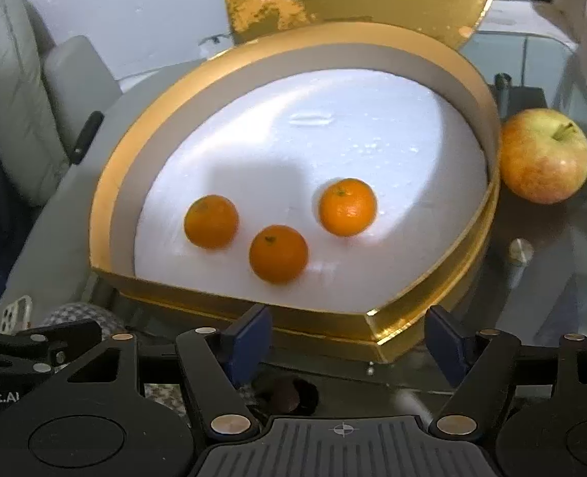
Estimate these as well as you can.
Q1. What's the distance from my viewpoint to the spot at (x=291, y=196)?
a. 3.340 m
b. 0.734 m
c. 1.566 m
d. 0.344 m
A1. d

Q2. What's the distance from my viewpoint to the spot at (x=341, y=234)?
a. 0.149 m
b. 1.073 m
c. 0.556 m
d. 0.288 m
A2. d

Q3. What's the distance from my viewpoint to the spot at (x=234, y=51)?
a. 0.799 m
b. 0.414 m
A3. b

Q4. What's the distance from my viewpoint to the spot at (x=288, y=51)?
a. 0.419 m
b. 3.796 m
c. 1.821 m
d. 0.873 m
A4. a

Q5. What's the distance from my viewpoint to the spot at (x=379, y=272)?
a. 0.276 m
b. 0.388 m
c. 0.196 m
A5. a

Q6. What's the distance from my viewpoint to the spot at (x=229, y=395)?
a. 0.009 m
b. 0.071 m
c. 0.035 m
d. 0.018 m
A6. b

